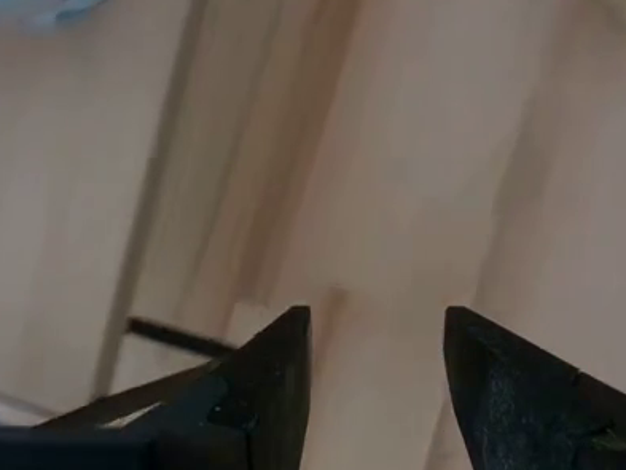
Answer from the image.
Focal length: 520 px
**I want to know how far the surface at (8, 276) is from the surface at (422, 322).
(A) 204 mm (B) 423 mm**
(A)

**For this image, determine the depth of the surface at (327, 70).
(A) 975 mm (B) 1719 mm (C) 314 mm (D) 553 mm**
(C)

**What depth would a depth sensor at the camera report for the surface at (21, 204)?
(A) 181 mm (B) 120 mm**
(A)

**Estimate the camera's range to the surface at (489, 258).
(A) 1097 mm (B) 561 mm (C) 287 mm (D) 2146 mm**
(C)

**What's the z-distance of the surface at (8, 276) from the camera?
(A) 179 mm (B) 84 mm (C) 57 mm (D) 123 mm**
(A)

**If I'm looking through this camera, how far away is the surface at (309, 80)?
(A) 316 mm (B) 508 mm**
(A)

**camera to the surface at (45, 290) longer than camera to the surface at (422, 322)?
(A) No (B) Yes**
(A)

